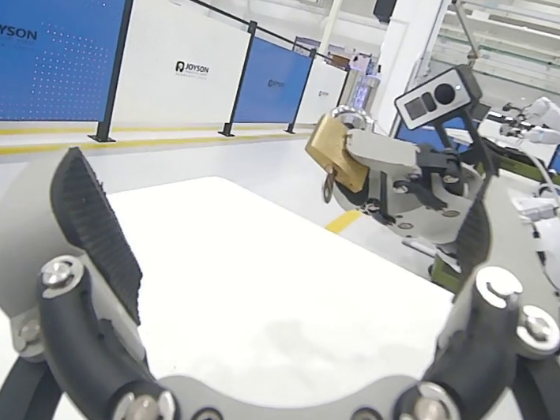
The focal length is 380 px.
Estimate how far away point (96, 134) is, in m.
2.56
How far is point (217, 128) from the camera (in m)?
3.76
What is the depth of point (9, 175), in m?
1.72
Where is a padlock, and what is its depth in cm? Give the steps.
Location: (335, 152)
Endpoints: (316, 128), (366, 179)
Size in pixels = √((366 - 316)² + (179 - 128)²) = 71 px
True size ≈ 4.7 cm
Distance from the camera = focal length × true size / size in pixels = 380 × 4.7 / 71 = 25.2 cm
